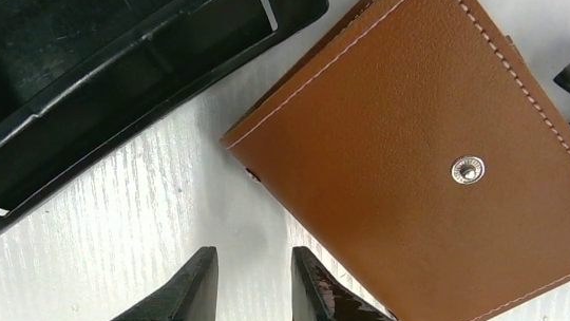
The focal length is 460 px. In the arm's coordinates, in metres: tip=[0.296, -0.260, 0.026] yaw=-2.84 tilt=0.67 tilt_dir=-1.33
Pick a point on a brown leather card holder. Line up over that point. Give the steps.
Brown leather card holder: at (405, 140)
Spot straight below the gripper: (251, 240)
Error right in the picture ≈ 0.039 m
Error up in the picture ≈ 0.039 m
Picture right, in the arm's axes = (cos(yaw), sin(yaw)) = (cos(-2.84), sin(-2.84)) = (-0.955, -0.297)
Picture up, in the arm's axes = (-sin(yaw), cos(yaw)) = (0.297, -0.955)
Move = error right × picture right + error up × picture up = 0.039 × (-0.955, -0.297) + 0.039 × (0.297, -0.955) = (-0.026, -0.049) m
Goal = tip + move = (0.296, -0.260) + (-0.026, -0.049) = (0.270, -0.309) m
Length of the move = √((-0.026)² + (-0.049)²) = 0.055 m
Already lined up (within 0.02 m)? 0.055 ≥ 0.02, so no
